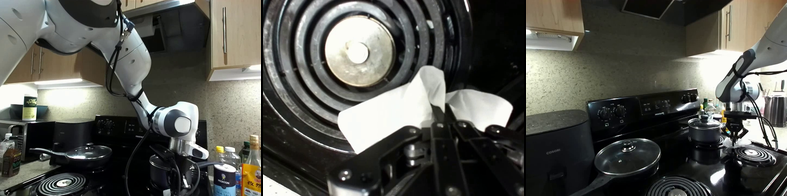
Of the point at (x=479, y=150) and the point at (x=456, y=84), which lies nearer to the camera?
The point at (x=479, y=150).

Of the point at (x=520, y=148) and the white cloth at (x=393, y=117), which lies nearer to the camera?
The point at (x=520, y=148).

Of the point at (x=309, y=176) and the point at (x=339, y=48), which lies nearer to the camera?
The point at (x=339, y=48).

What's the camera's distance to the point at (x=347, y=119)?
6.8 inches.

